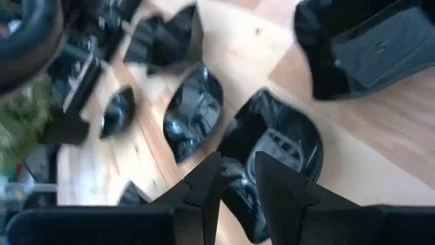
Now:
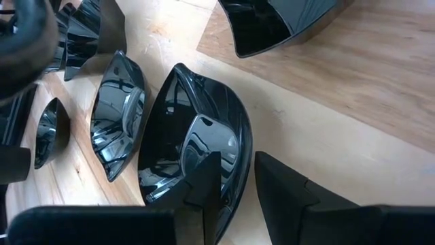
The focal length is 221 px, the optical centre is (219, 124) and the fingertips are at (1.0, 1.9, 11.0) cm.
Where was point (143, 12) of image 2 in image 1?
[223, 34]
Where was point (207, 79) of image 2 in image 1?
[285, 106]
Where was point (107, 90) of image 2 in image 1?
[188, 93]
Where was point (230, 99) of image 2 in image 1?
[305, 126]
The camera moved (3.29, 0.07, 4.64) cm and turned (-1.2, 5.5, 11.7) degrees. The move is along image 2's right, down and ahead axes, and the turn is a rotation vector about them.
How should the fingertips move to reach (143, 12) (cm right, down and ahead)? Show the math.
Match in image 1: (223, 34)
Lens distortion: small
With the camera's turn undone = (223, 34) rotated by (1.2, -5.5, -11.7) degrees = (183, 31)
Disparity in x = 183 - 143 = 40 px
Pixels from centre = 183 - 219 = -36 px
Depth = (focal length · move right - pixels from centre · move ahead) / disparity = (221 · 3.29 - (-36) · 4.64) / 40 = (727.09 - (-167.04)) / 40 = 894.13 / 40 = 22.4 cm
Right of the camera = (x - centre x) · depth / focal length = (143 - 219) · 22.4 / 221 = -7.7 cm
Down from the camera = (y - centre y) · depth / focal length = (12 - 124) · 22.4 / 221 = -11.4 cm
From the fingertips = (right, down, depth) - fingertips = (-7.7, -11.4, 22.4) - (1.0, 1.9, 11.0) = (-8.7, -13.3, 11.4) cm
Between the fingers? no
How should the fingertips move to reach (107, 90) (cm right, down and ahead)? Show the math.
Match in image 1: (188, 93)
Lens distortion: small
With the camera's turn undone = (188, 93) rotated by (1.2, -5.5, -11.7) degrees = (160, 97)
Disparity in x = 160 - 107 = 53 px
Pixels from centre = 160 - 219 = -59 px
Depth = (focal length · move right - pixels from centre · move ahead) / disparity = (221 · 3.29 - (-59) · 4.64) / 53 = (727.09 - (-273.76)) / 53 = 1000.85 / 53 = 18.9 cm
Right of the camera = (x - centre x) · depth / focal length = (107 - 219) · 18.9 / 221 = -9.6 cm
Down from the camera = (y - centre y) · depth / focal length = (90 - 124) · 18.9 / 221 = -2.9 cm
From the fingertips = (right, down, depth) - fingertips = (-9.6, -2.9, 18.9) - (1.0, 1.9, 11.0) = (-10.6, -4.8, 7.9) cm
Between the fingers? no
